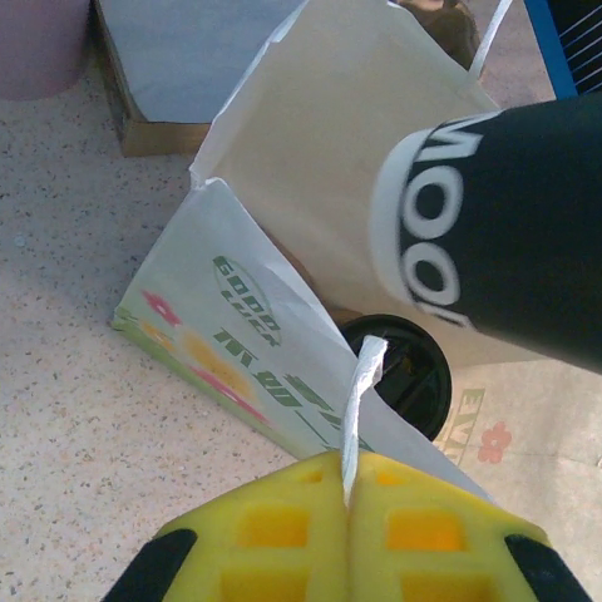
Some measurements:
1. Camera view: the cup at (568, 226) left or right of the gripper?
Right
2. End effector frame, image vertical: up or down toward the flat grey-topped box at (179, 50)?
Up
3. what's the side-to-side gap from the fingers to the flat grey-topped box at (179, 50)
Left: 5.3 inches
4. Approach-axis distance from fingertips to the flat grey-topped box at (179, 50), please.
Roughly 13.8 inches
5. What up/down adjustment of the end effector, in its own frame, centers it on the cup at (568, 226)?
Up: 1.6 inches
